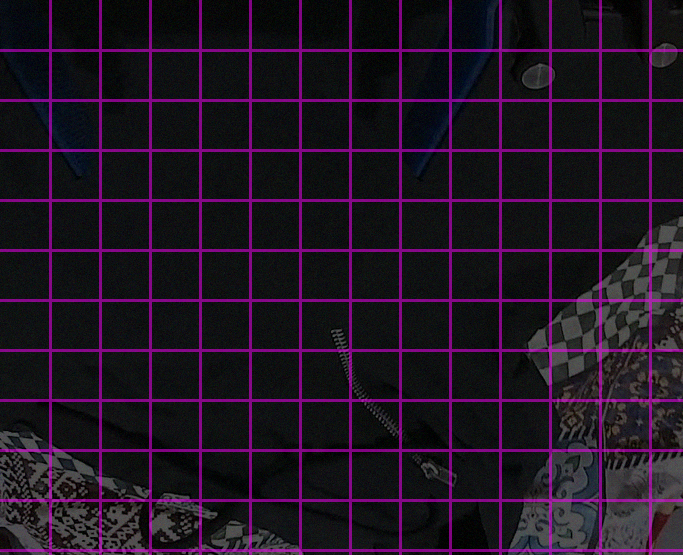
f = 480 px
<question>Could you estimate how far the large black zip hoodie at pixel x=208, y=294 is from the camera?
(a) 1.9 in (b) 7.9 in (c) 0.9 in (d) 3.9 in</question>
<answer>b</answer>
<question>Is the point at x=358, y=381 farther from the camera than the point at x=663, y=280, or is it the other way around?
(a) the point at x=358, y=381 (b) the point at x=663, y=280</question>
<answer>b</answer>
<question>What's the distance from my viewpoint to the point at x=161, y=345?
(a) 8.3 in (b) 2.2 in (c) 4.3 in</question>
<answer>a</answer>
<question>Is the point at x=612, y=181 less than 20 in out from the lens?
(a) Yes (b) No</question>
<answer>a</answer>
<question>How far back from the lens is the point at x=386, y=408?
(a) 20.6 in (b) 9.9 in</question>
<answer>b</answer>
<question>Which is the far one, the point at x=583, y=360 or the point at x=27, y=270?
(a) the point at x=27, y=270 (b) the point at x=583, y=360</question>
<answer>b</answer>
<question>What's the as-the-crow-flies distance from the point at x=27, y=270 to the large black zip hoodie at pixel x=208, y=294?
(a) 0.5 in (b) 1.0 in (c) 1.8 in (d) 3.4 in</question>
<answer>d</answer>
